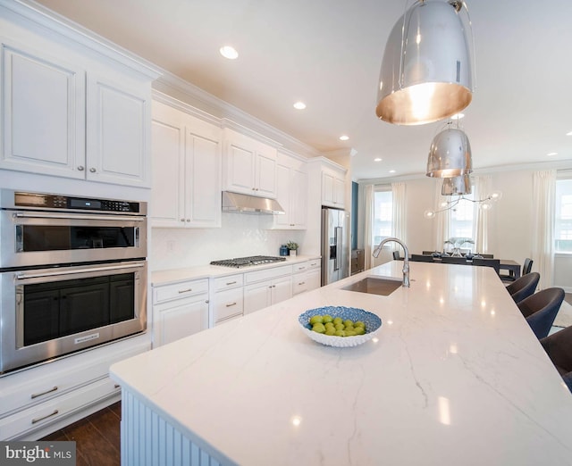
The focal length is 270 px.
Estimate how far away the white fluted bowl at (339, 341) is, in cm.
109.3
